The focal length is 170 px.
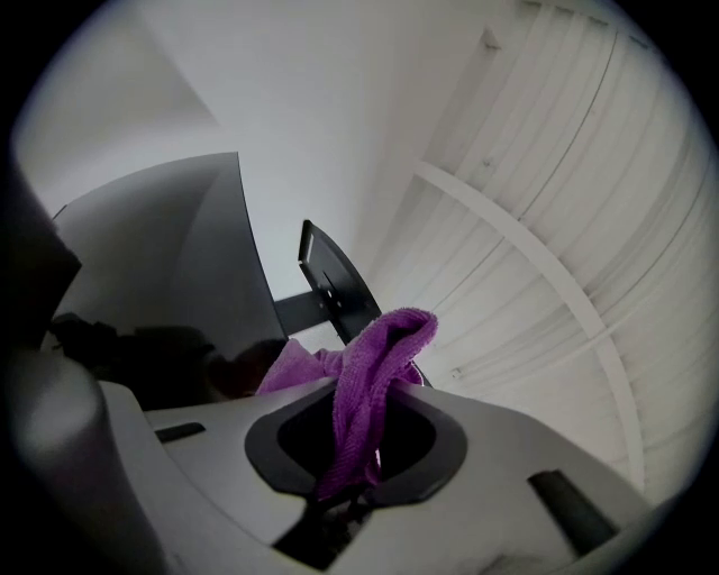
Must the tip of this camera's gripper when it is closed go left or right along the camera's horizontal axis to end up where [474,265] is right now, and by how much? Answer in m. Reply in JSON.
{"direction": "right", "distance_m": 0.832}

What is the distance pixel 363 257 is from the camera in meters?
1.559

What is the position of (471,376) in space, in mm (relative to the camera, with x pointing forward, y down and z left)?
(1264, 778, -991)

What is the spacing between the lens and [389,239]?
155.0cm

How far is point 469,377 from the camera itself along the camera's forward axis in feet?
4.222

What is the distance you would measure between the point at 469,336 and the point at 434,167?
1349 millimetres

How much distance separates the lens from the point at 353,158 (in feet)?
2.562

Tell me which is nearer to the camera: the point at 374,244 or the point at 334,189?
the point at 334,189

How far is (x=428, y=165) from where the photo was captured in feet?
3.531

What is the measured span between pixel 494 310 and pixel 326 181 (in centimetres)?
137.6

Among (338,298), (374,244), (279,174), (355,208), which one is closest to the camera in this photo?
(338,298)

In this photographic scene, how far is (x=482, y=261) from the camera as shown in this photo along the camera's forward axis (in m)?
1.034

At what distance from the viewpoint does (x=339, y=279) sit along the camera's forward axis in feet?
0.808

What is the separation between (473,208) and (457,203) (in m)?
0.138

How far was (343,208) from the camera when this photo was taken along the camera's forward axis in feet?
3.334

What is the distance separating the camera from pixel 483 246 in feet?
3.293

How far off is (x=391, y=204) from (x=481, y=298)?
3.198 feet

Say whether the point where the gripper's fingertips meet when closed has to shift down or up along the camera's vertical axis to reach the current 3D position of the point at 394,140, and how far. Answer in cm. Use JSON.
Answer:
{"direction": "up", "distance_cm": 92.5}

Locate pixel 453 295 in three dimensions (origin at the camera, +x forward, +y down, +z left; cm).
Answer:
(128.3, 5.1, -75.7)

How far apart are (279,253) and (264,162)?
54.5 centimetres

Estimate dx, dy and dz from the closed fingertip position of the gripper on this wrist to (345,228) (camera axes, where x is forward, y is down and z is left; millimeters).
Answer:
(1058, -487, 97)

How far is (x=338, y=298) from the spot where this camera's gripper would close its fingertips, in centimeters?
16.5

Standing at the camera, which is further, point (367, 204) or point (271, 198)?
point (367, 204)

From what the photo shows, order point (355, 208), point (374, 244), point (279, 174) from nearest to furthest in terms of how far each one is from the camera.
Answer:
point (279, 174) → point (355, 208) → point (374, 244)

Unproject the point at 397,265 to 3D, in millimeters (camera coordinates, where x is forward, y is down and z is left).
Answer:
(1672, -241, -371)

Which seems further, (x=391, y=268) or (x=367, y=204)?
(x=391, y=268)

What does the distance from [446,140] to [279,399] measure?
159.6 cm
